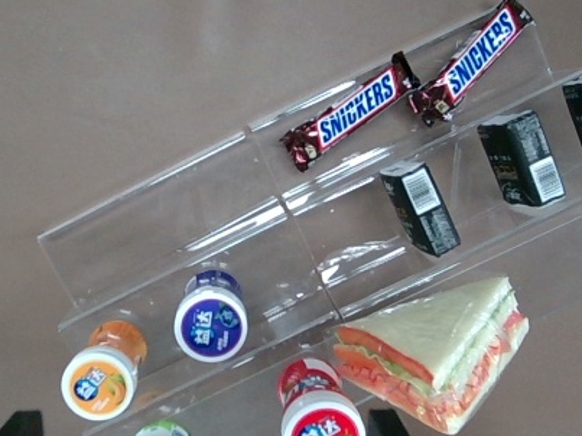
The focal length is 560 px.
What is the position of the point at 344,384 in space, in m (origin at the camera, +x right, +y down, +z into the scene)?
(0.041, 0.132, 0.443)

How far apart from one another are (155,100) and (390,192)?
0.251 metres

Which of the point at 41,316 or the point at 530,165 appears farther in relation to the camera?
the point at 41,316

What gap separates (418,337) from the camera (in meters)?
0.382

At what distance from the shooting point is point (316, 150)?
0.532 m

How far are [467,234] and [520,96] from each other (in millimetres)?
149

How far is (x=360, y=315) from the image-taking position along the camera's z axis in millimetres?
457

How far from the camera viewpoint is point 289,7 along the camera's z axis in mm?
552

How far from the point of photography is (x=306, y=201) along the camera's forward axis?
1.895 feet

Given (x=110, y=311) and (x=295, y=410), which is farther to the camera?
(x=110, y=311)

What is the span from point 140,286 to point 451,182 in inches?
13.30

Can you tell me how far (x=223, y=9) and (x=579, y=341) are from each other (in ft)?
1.697

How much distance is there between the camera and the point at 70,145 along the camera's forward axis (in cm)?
54.8

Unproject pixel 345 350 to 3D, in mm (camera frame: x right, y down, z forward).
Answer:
(41, 101, 428)

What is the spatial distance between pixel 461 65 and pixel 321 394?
338 millimetres

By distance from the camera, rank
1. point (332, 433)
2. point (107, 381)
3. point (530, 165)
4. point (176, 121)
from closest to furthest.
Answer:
point (332, 433)
point (107, 381)
point (530, 165)
point (176, 121)

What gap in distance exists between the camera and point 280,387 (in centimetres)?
43.4

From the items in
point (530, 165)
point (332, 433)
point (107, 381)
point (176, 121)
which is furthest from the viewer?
point (176, 121)

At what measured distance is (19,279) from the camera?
559 millimetres

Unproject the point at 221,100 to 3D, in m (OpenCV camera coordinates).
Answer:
(-0.070, -0.118, 0.557)

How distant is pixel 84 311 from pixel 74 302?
0.014 m

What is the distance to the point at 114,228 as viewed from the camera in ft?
1.844

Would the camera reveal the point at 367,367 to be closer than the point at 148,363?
Yes
